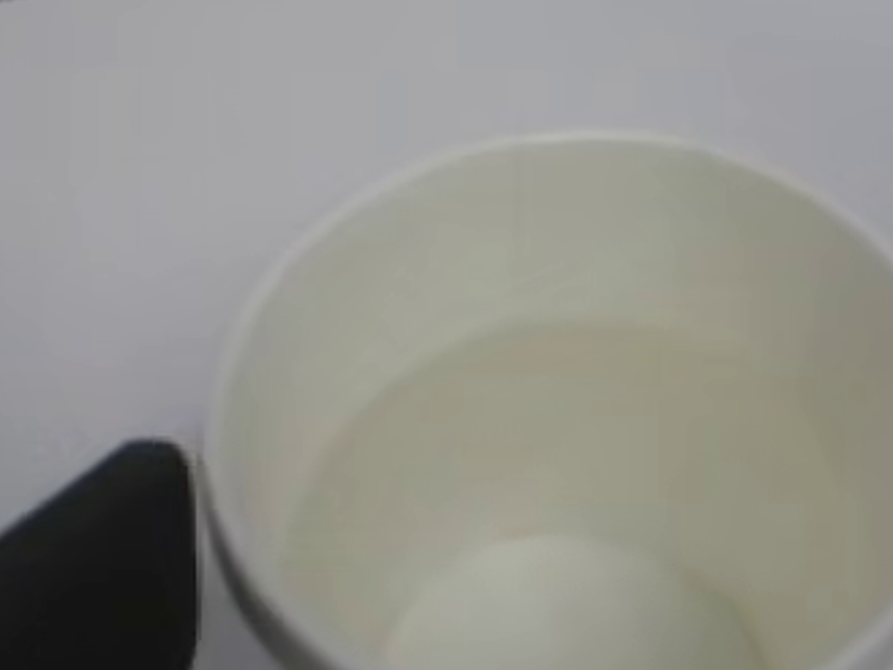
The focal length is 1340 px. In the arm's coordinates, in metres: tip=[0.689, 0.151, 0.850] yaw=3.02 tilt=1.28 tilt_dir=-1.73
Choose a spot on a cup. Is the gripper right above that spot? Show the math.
Cup: pixel (518, 600)
Where the gripper would land: below the picture
Offset right in the picture ≈ -0.012 m
Offset up in the picture ≈ 0.039 m
Picture right, in the arm's axes = (cos(yaw), sin(yaw)) = (cos(3.02), sin(3.02)) = (-0.993, 0.121)
Picture up, in the arm's axes = (-sin(yaw), cos(yaw)) = (-0.121, -0.993)
Move = offset right × picture right + offset up × picture up = -0.012 × (-0.993, 0.121) + 0.039 × (-0.121, -0.993) = (0.007, -0.040) m
Goal = tip + move = (0.689, 0.151) + (0.007, -0.040) = (0.696, 0.111) m
Length of the move = √(0.007² + (-0.040)²) = 0.041 m
Lined up (within 0.02 m)? 0.041 ≥ 0.02, so no
